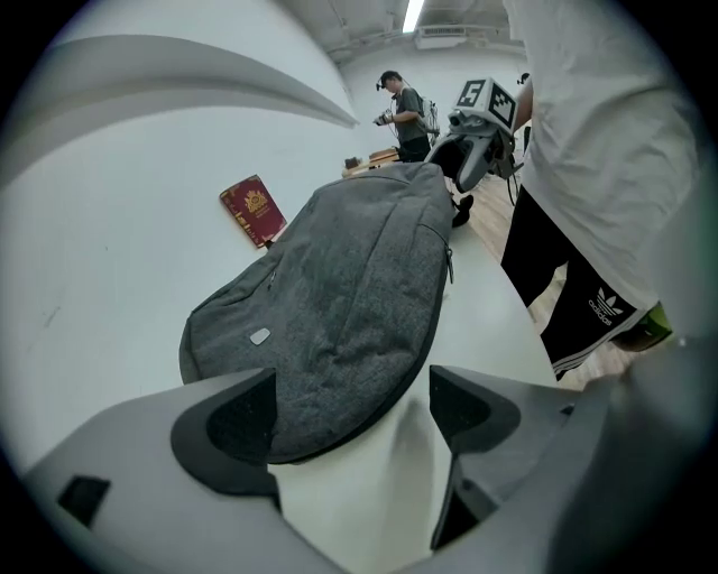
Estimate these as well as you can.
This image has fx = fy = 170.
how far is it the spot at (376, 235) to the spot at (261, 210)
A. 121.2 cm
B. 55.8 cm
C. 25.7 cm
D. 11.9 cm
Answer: B
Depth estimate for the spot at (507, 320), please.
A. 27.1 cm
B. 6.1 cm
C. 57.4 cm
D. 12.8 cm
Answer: D
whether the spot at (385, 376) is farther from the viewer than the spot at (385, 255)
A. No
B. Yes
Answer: A
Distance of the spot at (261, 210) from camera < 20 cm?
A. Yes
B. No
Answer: B
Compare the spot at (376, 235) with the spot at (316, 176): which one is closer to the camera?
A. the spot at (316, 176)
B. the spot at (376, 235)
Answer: B
